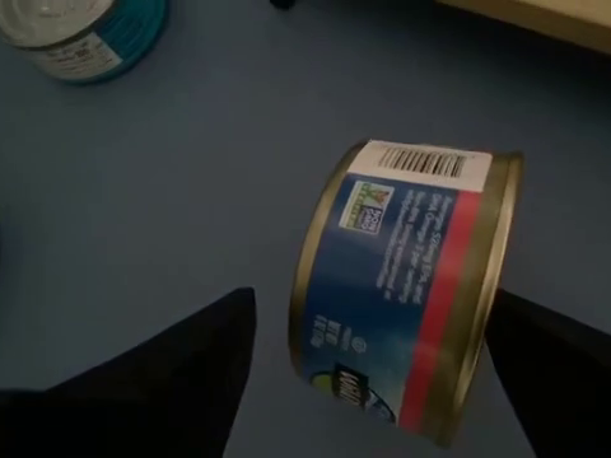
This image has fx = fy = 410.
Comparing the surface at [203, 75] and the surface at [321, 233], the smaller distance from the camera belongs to the surface at [321, 233].
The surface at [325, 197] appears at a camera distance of 10 cm.
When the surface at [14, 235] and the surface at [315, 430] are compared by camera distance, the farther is the surface at [14, 235].
